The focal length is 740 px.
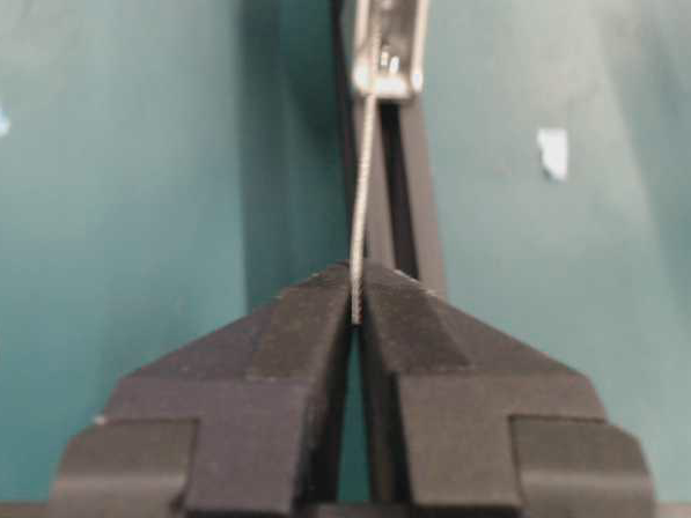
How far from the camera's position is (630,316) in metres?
0.230

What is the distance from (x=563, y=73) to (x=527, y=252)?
0.073 m

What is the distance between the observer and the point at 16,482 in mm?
90

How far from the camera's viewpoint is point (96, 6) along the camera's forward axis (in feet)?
0.764

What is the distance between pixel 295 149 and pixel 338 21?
0.040 meters

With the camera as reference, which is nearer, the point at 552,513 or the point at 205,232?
the point at 552,513

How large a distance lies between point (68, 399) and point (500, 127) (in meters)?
0.188

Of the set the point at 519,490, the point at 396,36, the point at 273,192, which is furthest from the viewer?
the point at 273,192

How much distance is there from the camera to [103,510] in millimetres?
86

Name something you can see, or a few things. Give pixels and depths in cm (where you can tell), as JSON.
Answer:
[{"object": "fitting", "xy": [389, 61], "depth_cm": 19.9}, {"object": "wire", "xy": [364, 178]}]

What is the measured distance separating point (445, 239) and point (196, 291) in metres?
0.077

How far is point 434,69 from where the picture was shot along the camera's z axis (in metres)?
0.251

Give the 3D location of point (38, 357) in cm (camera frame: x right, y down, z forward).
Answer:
(-8.0, 2.6, 19.2)

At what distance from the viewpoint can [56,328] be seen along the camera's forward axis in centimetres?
19.5

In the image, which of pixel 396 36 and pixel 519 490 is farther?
pixel 396 36

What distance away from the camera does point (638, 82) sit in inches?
10.51

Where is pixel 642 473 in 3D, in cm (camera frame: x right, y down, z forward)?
(3.6, 2.6, 8.9)

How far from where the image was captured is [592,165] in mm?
249
